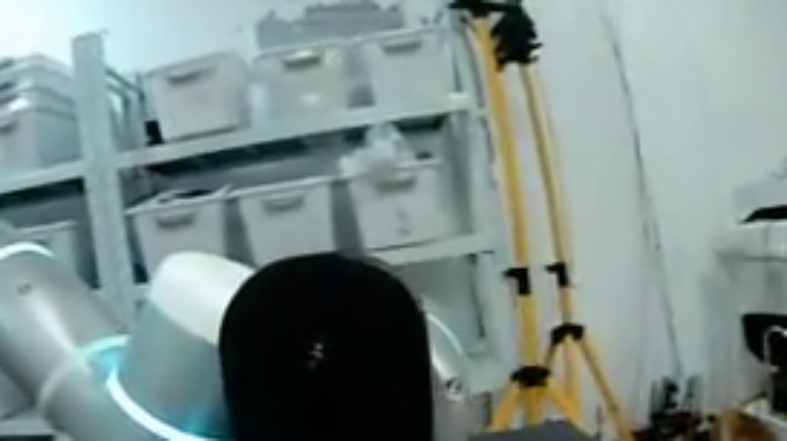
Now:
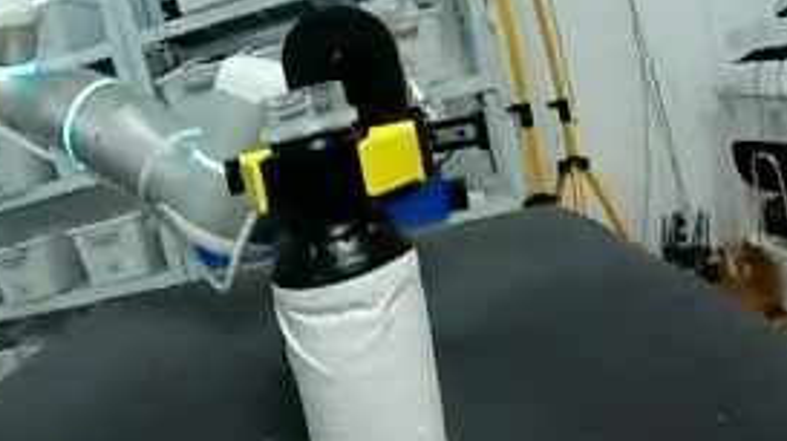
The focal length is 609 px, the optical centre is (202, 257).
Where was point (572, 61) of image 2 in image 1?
[574, 221]
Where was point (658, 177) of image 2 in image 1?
[653, 343]
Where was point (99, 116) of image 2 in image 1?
[3, 297]
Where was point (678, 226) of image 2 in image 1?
[669, 391]
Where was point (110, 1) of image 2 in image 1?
[89, 117]
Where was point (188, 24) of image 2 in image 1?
[170, 152]
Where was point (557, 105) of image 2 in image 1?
[556, 268]
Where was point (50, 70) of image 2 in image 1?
out of view
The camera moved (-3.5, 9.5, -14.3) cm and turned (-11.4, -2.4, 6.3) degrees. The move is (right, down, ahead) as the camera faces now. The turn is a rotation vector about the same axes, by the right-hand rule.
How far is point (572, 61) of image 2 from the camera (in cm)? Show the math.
In image 1: (574, 221)
Lens distortion: too large to triangulate
Depth by eye ≈ 199.0 cm
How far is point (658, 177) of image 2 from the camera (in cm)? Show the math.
In image 1: (653, 343)
Lens distortion: too large to triangulate
Depth by eye ≈ 198.9 cm
